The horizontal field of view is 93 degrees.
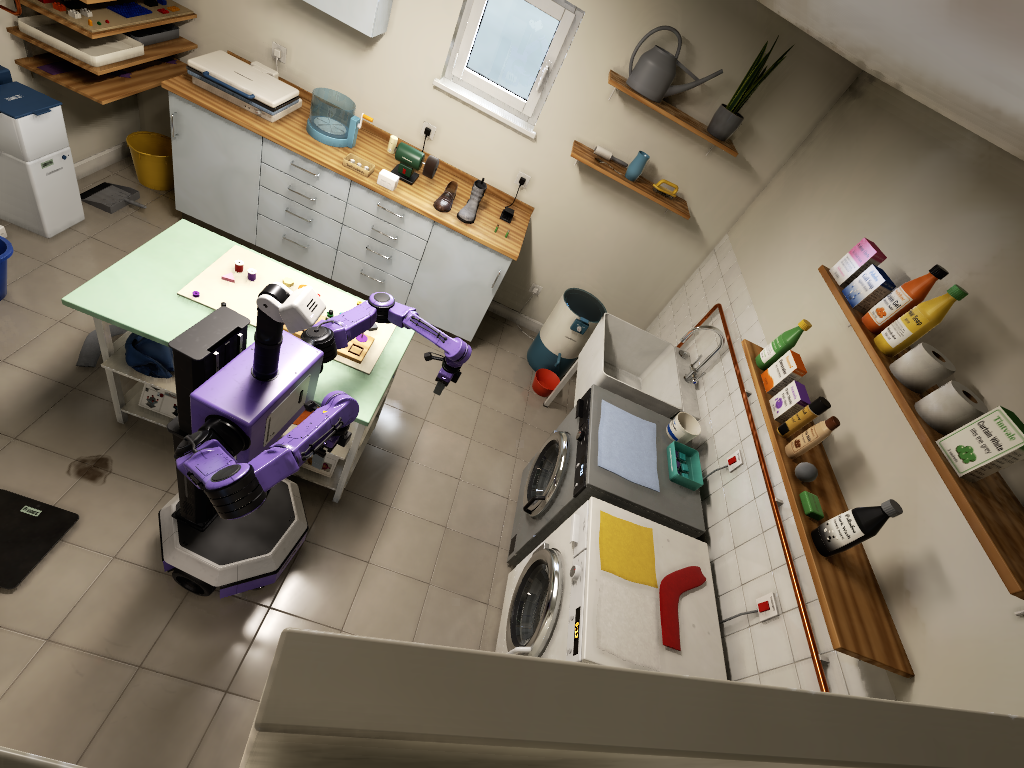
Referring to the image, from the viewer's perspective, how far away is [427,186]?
295.0 centimetres

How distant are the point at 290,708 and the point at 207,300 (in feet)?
6.461

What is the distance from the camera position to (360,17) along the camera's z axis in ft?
8.168

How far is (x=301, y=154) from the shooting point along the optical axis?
264.8 cm

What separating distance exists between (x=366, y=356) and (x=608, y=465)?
3.596ft

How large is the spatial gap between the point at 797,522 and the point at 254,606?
2.008 metres

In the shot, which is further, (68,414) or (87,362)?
(87,362)

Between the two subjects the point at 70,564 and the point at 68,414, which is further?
the point at 68,414

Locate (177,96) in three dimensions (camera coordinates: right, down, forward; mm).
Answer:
(-1753, -1507, 2564)

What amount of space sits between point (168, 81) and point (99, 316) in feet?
5.485

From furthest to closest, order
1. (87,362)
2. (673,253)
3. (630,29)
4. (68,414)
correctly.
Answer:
(673,253) > (630,29) > (87,362) > (68,414)

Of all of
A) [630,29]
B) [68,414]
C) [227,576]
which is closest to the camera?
[227,576]

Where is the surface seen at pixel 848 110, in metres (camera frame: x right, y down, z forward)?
(1.705, -1.386, 2.478)

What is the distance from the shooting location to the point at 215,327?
4.278 feet

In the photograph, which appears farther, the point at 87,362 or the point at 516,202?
the point at 516,202

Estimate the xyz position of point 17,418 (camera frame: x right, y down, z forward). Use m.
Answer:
(-2.066, 0.144, 2.044)

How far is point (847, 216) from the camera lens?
2.160m

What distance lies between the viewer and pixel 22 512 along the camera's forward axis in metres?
1.832

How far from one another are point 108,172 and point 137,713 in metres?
3.174

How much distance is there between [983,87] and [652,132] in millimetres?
2499

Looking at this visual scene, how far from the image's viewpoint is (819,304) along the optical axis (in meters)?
2.096

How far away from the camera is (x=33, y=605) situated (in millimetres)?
1700

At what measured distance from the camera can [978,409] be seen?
1.179 m
